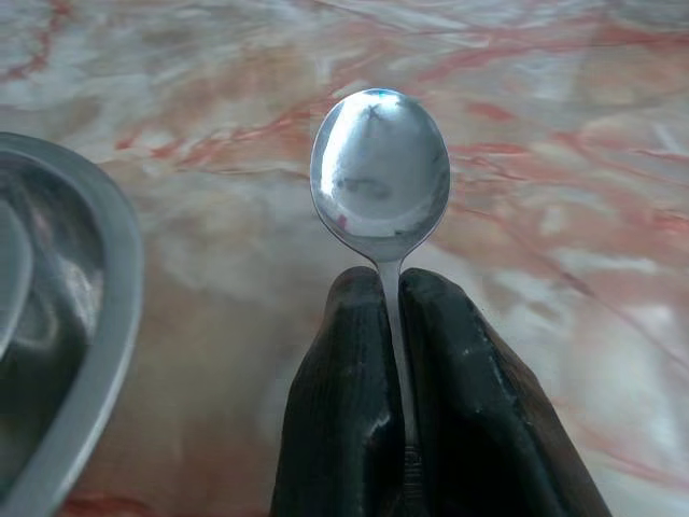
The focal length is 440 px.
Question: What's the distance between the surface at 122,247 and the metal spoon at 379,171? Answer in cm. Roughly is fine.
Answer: about 8 cm

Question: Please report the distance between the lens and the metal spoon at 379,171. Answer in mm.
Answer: about 125 mm

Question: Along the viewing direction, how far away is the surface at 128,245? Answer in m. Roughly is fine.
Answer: about 0.14 m

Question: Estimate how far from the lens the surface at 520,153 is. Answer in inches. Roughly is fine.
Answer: about 8 in

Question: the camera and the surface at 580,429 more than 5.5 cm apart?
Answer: yep

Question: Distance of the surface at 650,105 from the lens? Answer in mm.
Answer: about 244 mm

